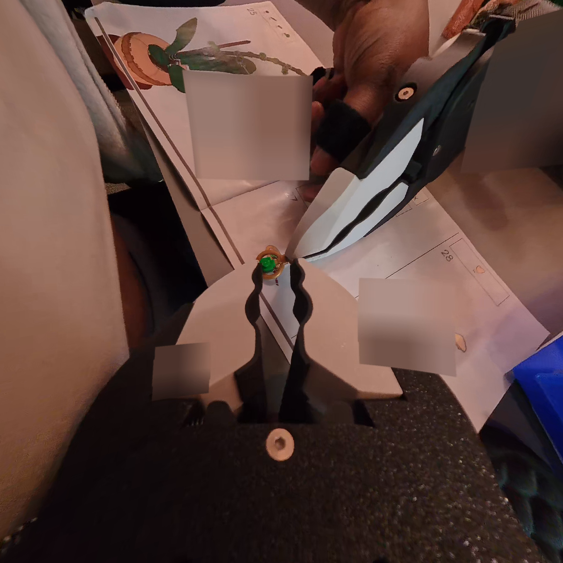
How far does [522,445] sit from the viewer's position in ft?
0.43

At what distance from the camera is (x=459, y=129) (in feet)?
0.44

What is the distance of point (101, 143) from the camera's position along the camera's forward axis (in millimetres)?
176

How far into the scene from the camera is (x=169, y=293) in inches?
7.30

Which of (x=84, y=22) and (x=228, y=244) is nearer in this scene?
(x=228, y=244)

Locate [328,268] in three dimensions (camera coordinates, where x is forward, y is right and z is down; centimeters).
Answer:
(16.1, 3.2, -0.9)

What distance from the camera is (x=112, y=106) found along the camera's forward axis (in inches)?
6.51

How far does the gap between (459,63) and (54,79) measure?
0.552ft

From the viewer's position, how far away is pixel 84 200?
9.6cm

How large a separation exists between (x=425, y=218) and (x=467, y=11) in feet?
0.91

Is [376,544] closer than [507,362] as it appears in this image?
Yes

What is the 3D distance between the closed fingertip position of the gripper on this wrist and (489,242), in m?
0.18

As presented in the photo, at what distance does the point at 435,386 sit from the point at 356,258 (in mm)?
112

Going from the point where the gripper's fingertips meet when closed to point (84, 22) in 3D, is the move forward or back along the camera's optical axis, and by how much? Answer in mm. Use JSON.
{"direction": "forward", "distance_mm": 60}

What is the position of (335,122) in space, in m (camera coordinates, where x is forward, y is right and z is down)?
(0.126, 0.029, -0.085)

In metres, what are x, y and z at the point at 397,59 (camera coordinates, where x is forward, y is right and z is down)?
(0.122, 0.060, -0.114)

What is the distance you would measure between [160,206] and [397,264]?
0.686 feet

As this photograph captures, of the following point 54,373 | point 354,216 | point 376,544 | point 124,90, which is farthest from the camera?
point 124,90

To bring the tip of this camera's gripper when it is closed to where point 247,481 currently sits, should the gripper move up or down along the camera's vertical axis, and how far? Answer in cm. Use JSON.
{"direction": "down", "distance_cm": 4.8}

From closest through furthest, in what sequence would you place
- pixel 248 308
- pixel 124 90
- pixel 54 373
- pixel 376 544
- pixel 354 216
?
pixel 376 544, pixel 54 373, pixel 248 308, pixel 354 216, pixel 124 90

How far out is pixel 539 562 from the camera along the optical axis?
0.04m

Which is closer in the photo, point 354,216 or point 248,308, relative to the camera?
point 248,308

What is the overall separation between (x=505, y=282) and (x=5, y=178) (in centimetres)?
27.9

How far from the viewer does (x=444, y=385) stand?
65 millimetres

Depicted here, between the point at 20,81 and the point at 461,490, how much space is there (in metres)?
0.17

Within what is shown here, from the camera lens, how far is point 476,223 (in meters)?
0.20

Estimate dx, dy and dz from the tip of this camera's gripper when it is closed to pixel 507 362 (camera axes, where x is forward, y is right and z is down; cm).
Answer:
(1.7, 15.5, 6.5)
